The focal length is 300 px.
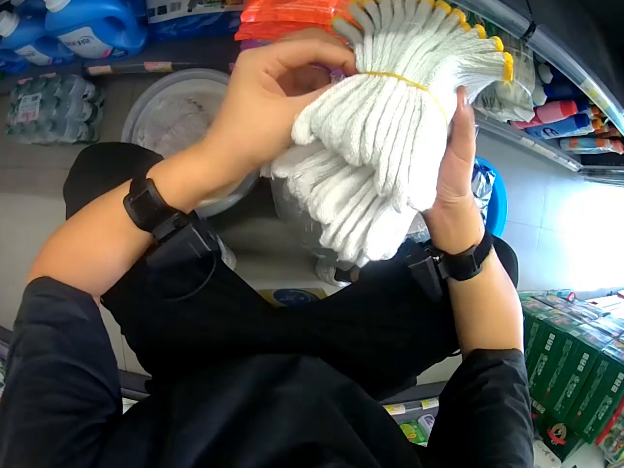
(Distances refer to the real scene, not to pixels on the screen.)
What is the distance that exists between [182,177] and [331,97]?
0.13 m

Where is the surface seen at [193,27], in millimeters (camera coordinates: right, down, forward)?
(-261, -478, 524)

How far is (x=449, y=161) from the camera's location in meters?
0.24

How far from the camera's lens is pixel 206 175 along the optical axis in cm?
22.0

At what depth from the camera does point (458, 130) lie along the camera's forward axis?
8.36 inches

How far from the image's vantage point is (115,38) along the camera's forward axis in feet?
1.47

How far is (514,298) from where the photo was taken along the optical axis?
12.21 inches

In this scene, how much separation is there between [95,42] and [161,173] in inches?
20.64

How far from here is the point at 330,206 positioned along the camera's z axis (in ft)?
0.67

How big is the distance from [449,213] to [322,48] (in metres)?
0.20

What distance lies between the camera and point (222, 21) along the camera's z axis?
51.6 centimetres

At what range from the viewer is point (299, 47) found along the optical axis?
6.97 inches

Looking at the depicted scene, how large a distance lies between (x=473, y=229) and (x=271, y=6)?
468 millimetres

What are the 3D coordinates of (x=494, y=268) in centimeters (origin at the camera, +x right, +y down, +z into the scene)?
(21.4, 4.2, 29.9)

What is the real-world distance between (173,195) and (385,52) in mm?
197

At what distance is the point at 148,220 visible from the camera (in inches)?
9.09

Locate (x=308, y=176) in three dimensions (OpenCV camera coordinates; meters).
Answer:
(-0.003, -0.044, 0.228)
